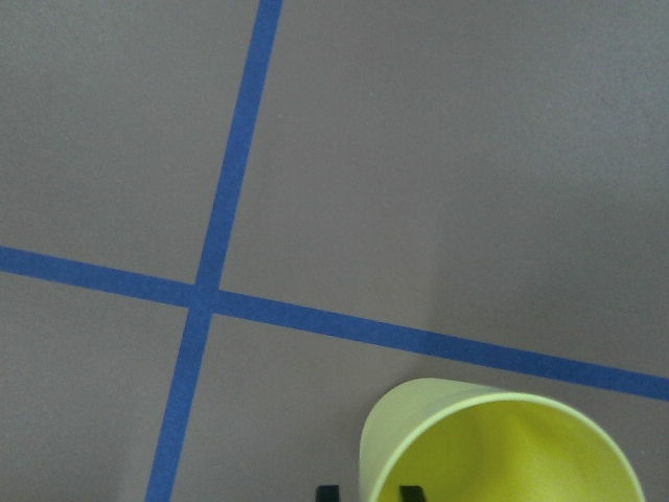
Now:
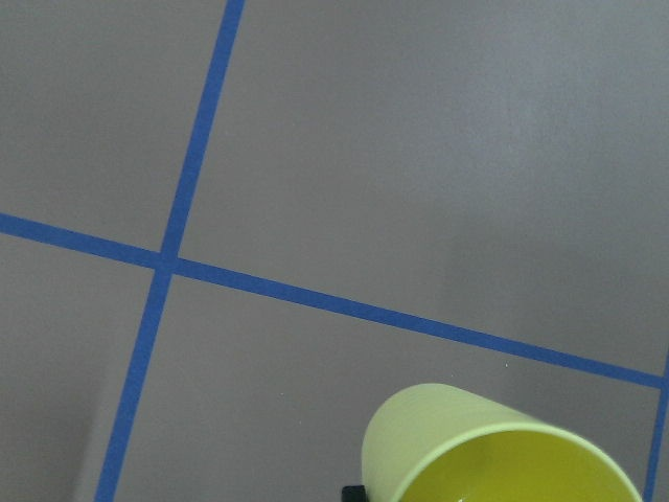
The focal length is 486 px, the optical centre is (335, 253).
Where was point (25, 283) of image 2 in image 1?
[29, 333]
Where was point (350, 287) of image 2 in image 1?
[464, 323]
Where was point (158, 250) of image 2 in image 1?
[192, 281]
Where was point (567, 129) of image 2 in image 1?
out of view
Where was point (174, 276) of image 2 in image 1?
[214, 316]
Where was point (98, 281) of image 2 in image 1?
[117, 327]
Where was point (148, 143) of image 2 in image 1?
[177, 142]
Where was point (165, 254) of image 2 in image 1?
[202, 286]
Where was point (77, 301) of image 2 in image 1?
[92, 355]
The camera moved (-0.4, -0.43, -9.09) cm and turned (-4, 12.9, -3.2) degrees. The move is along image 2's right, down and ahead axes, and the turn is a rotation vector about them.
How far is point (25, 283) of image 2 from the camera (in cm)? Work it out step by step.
Same point in image 1: (29, 333)
Lens distortion: small
Corrected for the turn = (29, 333) rotated by (4, -12.9, 3.2) degrees = (-153, 287)
Parallax in x = -153 - 25 = -178 px
Pixels from centre = -153 - 335 = -488 px
Depth = (focal length * move right - pixels from centre * move ahead) / parallax = (486 * (-0.4) - (-488) * (-9.09)) / (-178) = (-194.4 - 4435.92) / (-178) = -4630.32 / (-178) = 26.0 cm
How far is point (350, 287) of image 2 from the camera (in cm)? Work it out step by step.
Same point in image 1: (464, 323)
Lens distortion: small
Corrected for the turn = (464, 323) rotated by (4, -12.9, 3.2) degrees = (348, 291)
Parallax in y = 291 - 287 = 4 px, too small to triangulate
Depth: about 31.5 cm
